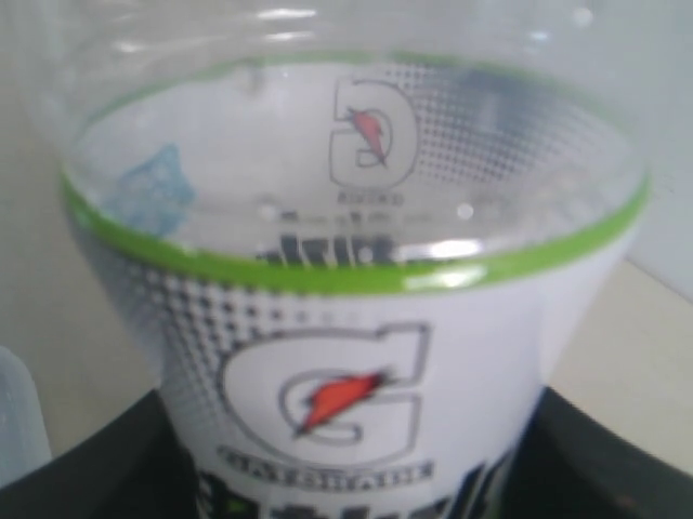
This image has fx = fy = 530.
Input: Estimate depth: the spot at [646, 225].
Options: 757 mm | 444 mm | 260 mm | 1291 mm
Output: 260 mm
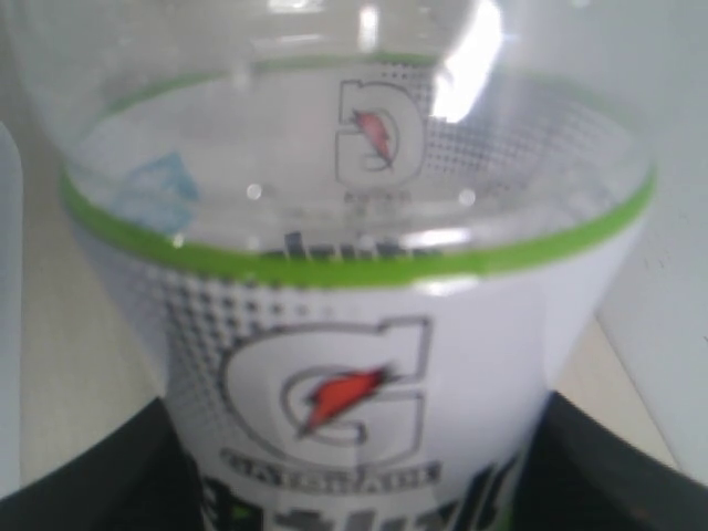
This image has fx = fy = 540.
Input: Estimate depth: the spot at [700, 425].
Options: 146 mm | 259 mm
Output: 259 mm
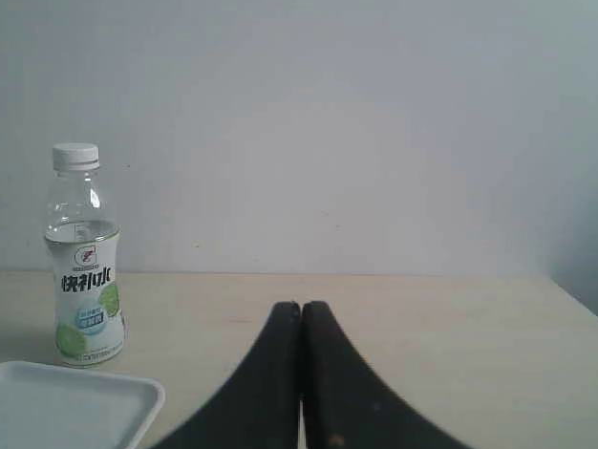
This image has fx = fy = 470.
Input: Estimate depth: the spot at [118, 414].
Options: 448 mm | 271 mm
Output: 448 mm
